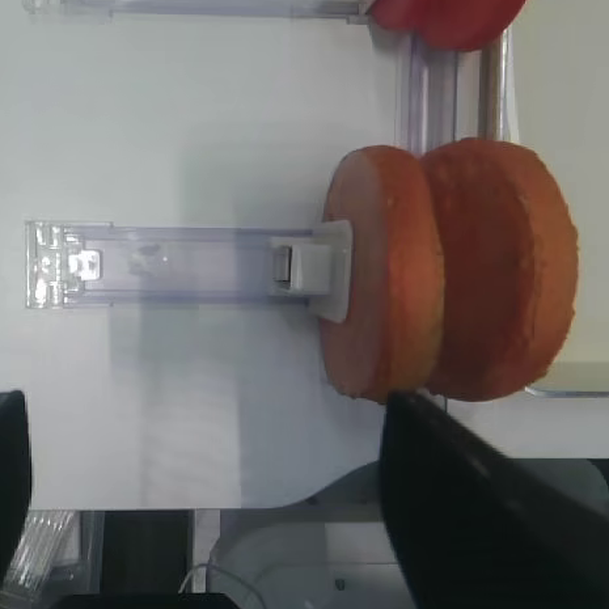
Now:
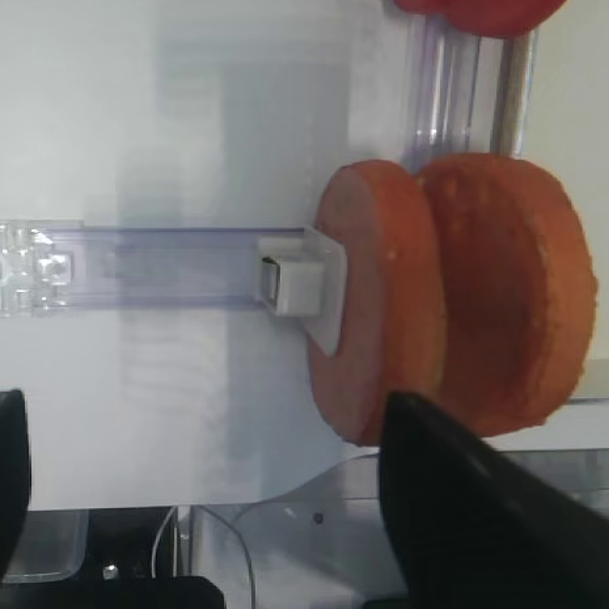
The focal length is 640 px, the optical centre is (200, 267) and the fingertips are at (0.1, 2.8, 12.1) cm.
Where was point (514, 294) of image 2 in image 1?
[503, 245]
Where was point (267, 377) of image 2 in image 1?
[282, 374]
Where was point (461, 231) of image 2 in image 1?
[453, 205]
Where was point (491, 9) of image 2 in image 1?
[461, 19]
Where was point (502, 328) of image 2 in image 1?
[496, 280]
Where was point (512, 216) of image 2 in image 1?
[496, 176]
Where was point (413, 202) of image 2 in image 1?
[410, 170]
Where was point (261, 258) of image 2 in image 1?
[273, 254]
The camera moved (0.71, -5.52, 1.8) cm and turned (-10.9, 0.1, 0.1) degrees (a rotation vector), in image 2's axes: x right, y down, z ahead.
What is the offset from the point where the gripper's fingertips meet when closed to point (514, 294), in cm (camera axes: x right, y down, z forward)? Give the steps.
Match in image 1: (503, 245)
Lens distortion: small
With the camera's turn undone = (503, 245) rotated by (10.9, -0.1, -0.1) degrees = (509, 120)
Shift in y = 120 - 294 = -174 px
Pixels from centre = 120 - 267 = -147 px
Depth = (focal length * move down - pixels from centre * move ahead) / shift = (640 * (-5.52) - (-147) * 1.8) / (-174) = (-3532.8 - (-264.6)) / (-174) = -3268.2 / (-174) = 18.8 cm
Right of the camera = (x - centre x) * depth / focal length = (514 - 200) * 18.8 / 640 = 9.2 cm
Down from the camera = (y - centre y) * depth / focal length = (294 - 267) * 18.8 / 640 = 0.8 cm
From the fingertips = (right, down, depth) - fingertips = (9.2, 0.8, 18.8) - (0.1, 2.8, 12.1) = (9.1, -2.0, 6.7) cm
Between the fingers? no
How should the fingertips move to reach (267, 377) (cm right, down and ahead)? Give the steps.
Match in image 1: (282, 374)
Lens distortion: small
With the camera's turn undone = (282, 374) rotated by (10.9, -0.1, -0.1) degrees = (280, 251)
Shift in y = 251 - 377 = -126 px
Pixels from centre = 251 - 267 = -16 px
Depth = (focal length * move down - pixels from centre * move ahead) / shift = (640 * (-5.52) - (-16) * 1.8) / (-126) = (-3532.8 - (-28.8)) / (-126) = -3504 / (-126) = 27.8 cm
Right of the camera = (x - centre x) * depth / focal length = (267 - 200) * 27.8 / 640 = 2.9 cm
Down from the camera = (y - centre y) * depth / focal length = (377 - 267) * 27.8 / 640 = 4.8 cm
From the fingertips = (right, down, depth) - fingertips = (2.9, 4.8, 27.8) - (0.1, 2.8, 12.1) = (2.8, 2.0, 15.7) cm
Between the fingers? no
